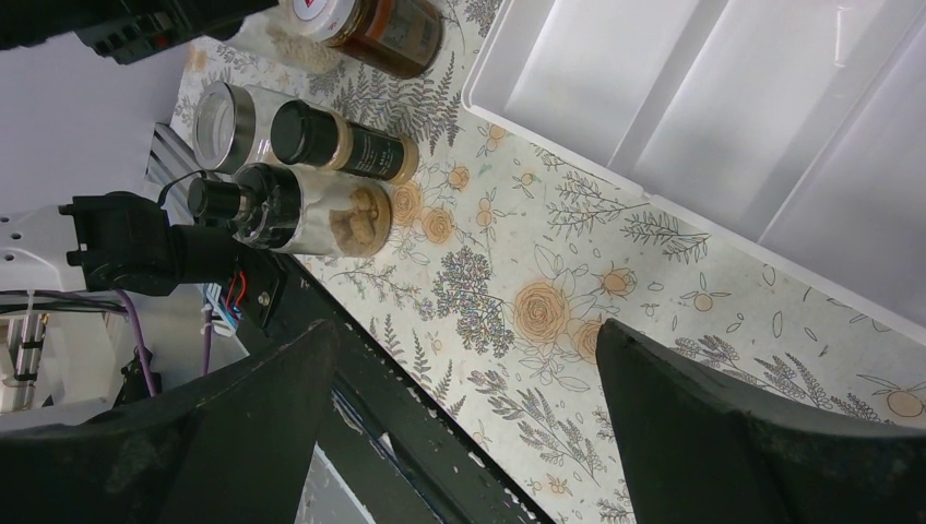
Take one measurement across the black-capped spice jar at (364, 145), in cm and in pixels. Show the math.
Real size ≈ 10.7 cm
Edges: (271, 128), (417, 155)
Size in the image = √((417 − 271)² + (155 − 128)²) = 148 px
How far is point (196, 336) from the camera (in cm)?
59.4
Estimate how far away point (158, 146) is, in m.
0.678
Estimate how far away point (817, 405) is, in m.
0.221
